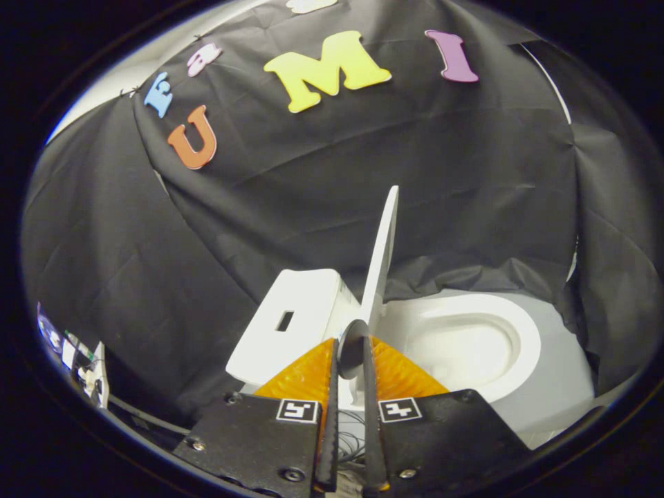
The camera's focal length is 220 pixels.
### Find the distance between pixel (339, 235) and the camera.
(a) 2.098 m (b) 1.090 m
b

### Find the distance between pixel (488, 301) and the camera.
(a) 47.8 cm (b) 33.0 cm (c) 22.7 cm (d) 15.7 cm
a

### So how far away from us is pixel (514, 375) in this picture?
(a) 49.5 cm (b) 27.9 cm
b

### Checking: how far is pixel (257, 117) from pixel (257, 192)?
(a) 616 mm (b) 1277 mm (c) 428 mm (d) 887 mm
c

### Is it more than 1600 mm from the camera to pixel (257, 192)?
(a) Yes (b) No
b

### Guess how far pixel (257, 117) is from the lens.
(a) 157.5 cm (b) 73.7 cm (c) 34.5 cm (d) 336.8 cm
b

